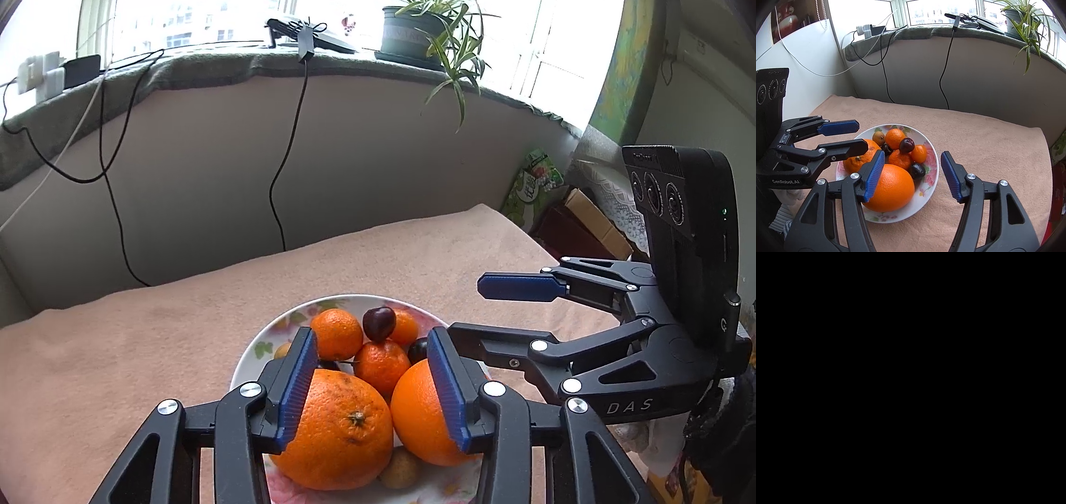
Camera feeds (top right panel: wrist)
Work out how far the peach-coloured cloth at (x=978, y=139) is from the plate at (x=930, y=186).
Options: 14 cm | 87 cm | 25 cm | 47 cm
14 cm
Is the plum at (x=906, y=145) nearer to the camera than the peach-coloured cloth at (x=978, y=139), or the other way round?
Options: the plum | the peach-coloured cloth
the plum
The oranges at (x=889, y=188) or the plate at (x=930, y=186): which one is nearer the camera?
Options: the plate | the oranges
the oranges
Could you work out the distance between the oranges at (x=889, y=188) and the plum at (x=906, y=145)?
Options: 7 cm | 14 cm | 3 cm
7 cm
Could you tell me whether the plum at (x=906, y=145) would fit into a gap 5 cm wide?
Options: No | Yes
Yes
